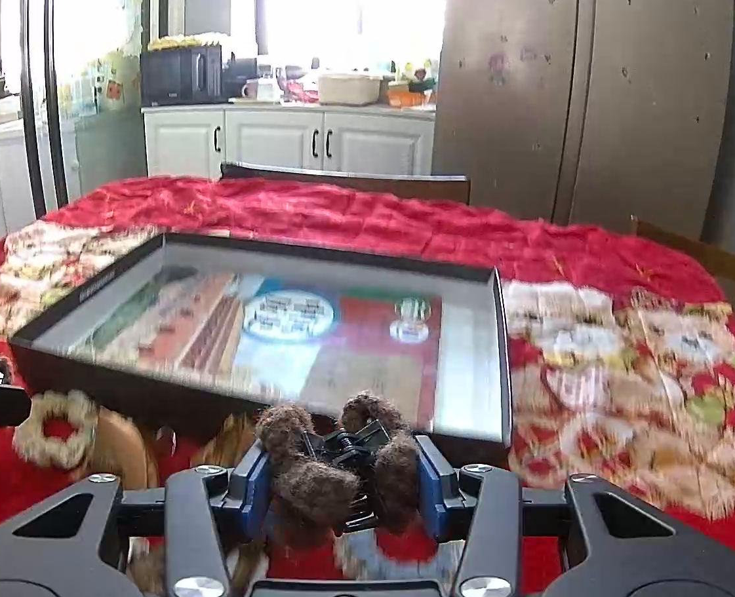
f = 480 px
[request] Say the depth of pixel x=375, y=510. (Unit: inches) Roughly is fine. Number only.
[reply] 5
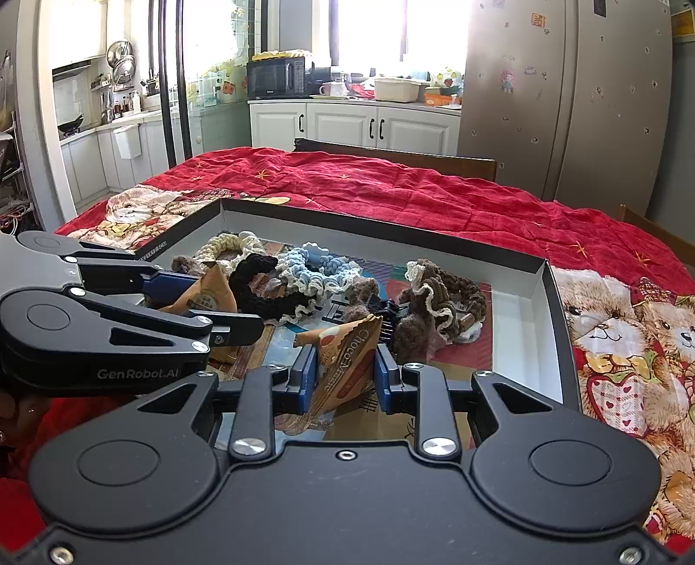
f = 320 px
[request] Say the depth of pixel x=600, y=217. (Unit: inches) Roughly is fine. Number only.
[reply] 16
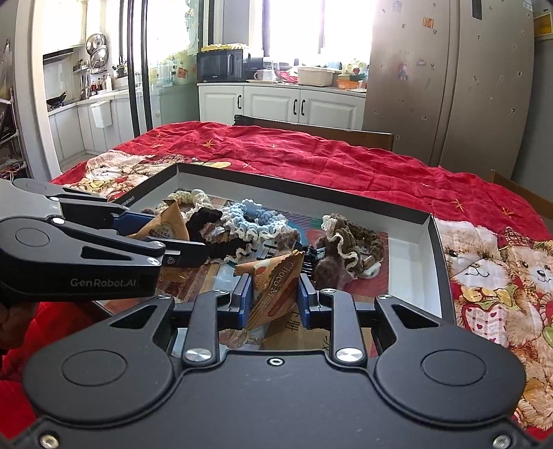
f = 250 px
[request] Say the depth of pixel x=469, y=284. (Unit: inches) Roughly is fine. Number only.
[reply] 8
